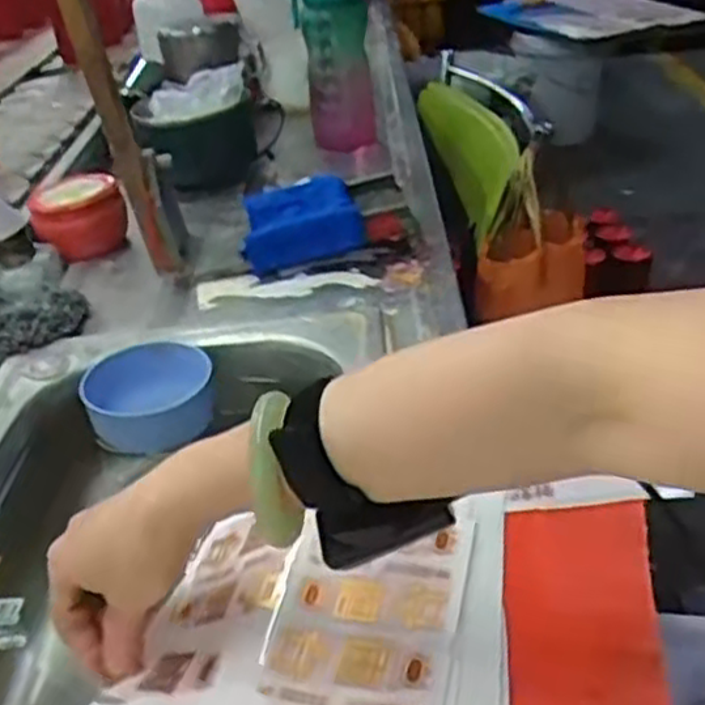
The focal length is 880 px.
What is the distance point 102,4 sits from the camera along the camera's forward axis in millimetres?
1937

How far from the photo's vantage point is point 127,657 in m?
0.511

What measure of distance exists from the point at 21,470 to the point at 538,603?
454 mm

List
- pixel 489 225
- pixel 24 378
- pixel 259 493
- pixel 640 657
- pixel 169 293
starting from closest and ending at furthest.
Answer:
1. pixel 259 493
2. pixel 640 657
3. pixel 24 378
4. pixel 169 293
5. pixel 489 225

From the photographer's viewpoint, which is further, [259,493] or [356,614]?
[356,614]

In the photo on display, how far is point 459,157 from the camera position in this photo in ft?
4.026

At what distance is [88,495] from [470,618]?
16.66 inches

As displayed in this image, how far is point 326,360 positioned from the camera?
0.770m

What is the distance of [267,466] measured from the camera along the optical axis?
0.412 meters

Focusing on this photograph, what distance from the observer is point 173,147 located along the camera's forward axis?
1.153 m

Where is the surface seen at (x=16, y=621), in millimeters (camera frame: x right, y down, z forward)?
(-226, 181, 589)

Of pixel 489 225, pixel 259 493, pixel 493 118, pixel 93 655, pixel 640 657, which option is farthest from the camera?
pixel 493 118

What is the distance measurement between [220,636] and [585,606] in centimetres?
20.6

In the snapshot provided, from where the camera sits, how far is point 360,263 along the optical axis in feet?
3.048

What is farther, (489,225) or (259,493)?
(489,225)

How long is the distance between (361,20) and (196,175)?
30.1 centimetres

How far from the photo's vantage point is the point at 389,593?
1.676ft

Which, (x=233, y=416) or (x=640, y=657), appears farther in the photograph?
(x=233, y=416)

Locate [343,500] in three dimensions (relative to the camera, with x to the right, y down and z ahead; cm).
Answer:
(-0.4, 6.9, 40.9)

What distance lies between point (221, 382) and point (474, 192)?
1.730 ft

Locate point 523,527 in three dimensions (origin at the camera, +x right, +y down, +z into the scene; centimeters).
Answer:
(10.0, 10.2, 51.2)

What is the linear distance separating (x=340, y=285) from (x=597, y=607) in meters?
0.470

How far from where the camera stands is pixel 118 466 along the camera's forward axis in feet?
2.606
